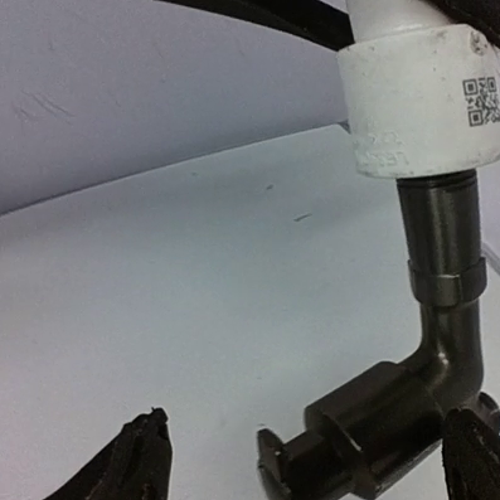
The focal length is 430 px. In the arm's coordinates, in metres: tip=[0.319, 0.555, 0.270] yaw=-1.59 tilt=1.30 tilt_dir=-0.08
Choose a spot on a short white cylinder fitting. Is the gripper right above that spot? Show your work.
Short white cylinder fitting: at (420, 73)
Going straight down, the gripper lands at: (312, 436)
Error right in the picture ≈ 0.004 m
Error up in the picture ≈ 0.039 m
Picture right, in the arm's axes = (cos(yaw), sin(yaw)) = (cos(-1.59), sin(-1.59)) = (-0.019, -1.000)
Picture up, in the arm's axes = (-sin(yaw), cos(yaw)) = (1.000, -0.019)
Move = error right × picture right + error up × picture up = 0.004 × (-0.019, -1.000) + 0.039 × (1.000, -0.019) = (0.039, -0.005) m
Target = tip + move = (0.319, 0.555) + (0.039, -0.005) = (0.358, 0.550) m
Distance to move = √(0.039² + (-0.005)²) = 0.039 m
Lined up (within 0.02 m)? 0.039 ≥ 0.02, so no
